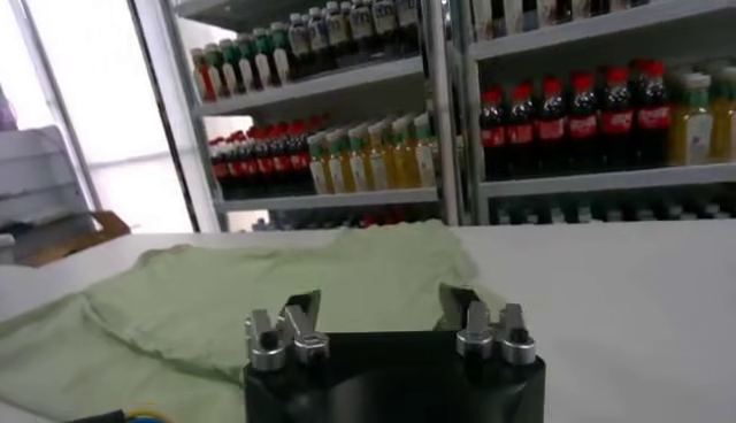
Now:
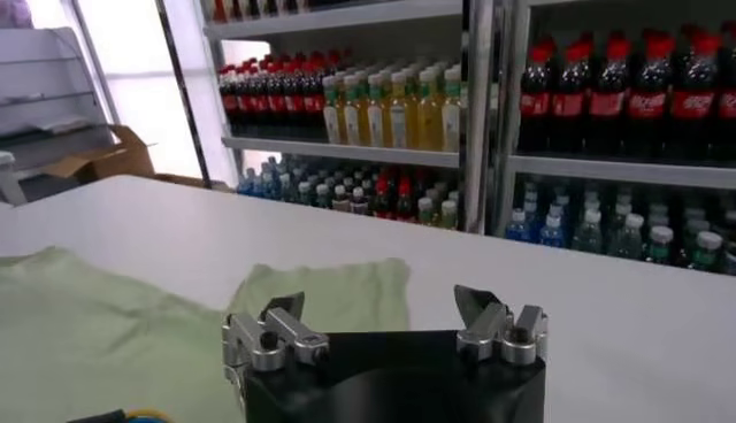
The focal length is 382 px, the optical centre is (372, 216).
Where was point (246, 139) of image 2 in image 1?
[238, 202]
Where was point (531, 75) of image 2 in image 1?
[487, 114]
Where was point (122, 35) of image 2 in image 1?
[107, 126]
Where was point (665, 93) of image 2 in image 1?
[595, 116]
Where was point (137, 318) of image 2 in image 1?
[190, 318]
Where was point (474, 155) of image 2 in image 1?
[449, 187]
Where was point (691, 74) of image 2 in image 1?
[611, 98]
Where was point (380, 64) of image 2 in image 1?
[356, 122]
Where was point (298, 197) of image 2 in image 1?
hidden
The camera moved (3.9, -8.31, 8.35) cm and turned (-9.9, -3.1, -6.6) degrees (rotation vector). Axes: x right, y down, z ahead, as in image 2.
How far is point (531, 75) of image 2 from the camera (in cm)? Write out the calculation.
Match in image 1: (487, 114)
Lens distortion: small
With the camera's turn undone = (487, 114) rotated by (9.9, 3.1, 6.6) degrees = (534, 53)
Shift in y = 53 - 75 = -22 px
Pixels from centre = 53 - 216 = -163 px
Depth = (focal length * move down - pixels from centre * move ahead) / shift = (382 * (-8.31) - (-163) * 8.35) / (-22) = (-3174.42 - (-1361.05)) / (-22) = -1813.37 / (-22) = 82.4 cm
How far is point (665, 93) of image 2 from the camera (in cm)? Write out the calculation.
Match in image 1: (595, 116)
Lens distortion: small
With the camera's turn undone = (595, 116) rotated by (9.9, 3.1, 6.6) degrees = (653, 67)
Shift in y = 67 - 93 = -26 px
Pixels from centre = 67 - 216 = -149 px
Depth = (focal length * move down - pixels from centre * move ahead) / shift = (382 * (-8.31) - (-149) * 8.35) / (-26) = (-3174.42 - (-1244.15)) / (-26) = -1930.27 / (-26) = 74.2 cm
